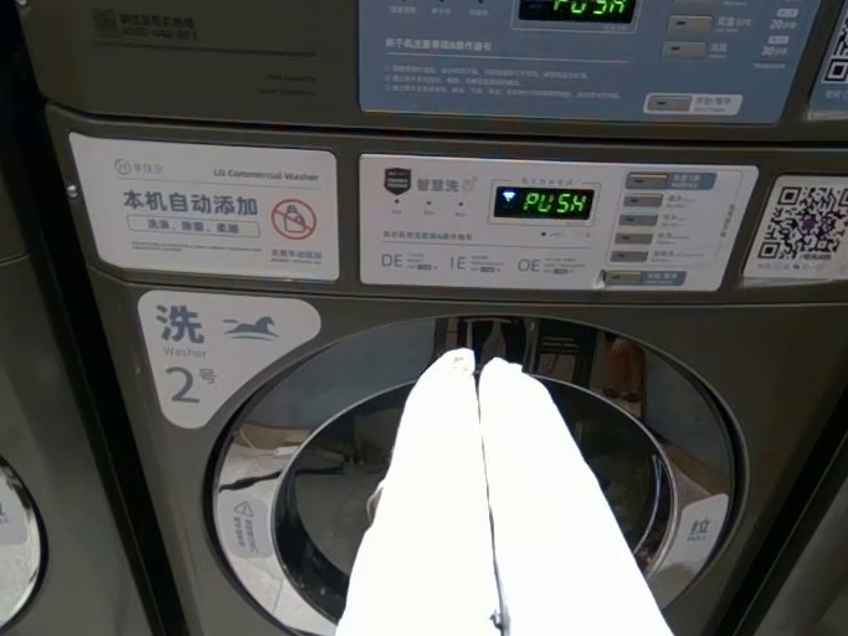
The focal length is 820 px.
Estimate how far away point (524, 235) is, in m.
0.607
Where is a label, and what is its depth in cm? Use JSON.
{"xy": [199, 208], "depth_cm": 59.9}
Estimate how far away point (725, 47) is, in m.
0.514
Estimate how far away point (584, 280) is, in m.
0.636
